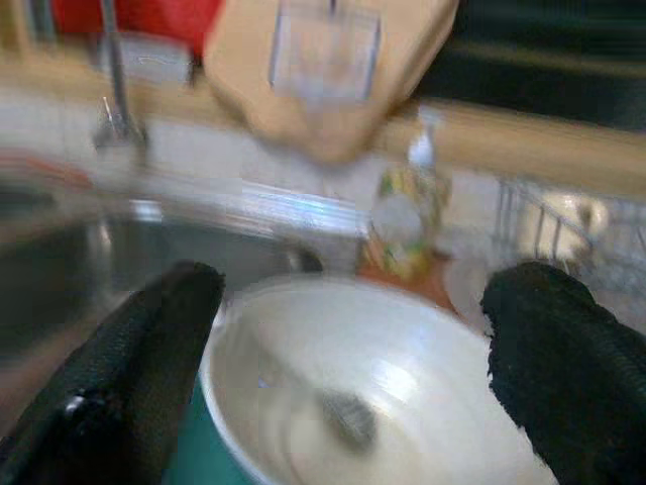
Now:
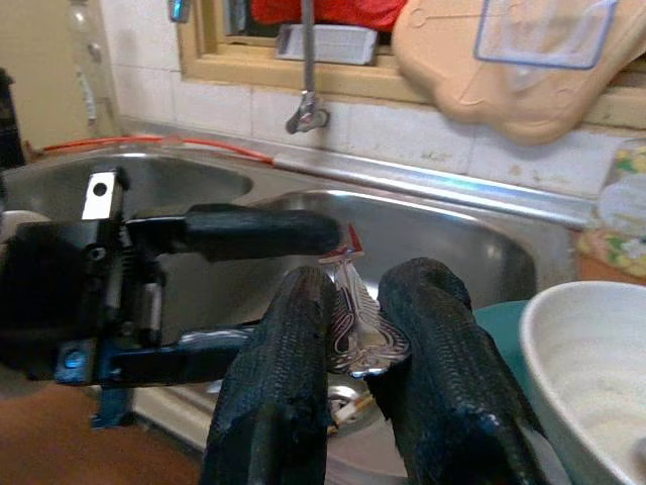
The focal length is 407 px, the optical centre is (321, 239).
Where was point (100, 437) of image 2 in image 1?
out of view
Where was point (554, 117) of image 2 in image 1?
[344, 142]
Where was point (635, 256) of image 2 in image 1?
[401, 261]
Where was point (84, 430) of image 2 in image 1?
out of view
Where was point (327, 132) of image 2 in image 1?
[146, 149]
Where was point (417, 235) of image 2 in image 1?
[230, 251]
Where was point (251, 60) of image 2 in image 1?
[60, 69]
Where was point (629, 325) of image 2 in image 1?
[336, 318]
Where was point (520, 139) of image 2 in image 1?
[320, 161]
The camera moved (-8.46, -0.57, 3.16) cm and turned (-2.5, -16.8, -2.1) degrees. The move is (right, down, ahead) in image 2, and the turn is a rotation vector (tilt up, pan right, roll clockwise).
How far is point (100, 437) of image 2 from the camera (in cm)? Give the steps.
Match in image 1: out of view, so can't triangulate
Estimated depth ≈ 21.9 cm
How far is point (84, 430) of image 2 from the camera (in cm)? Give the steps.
Match in image 1: out of view, so can't triangulate
Estimated depth ≈ 22.3 cm
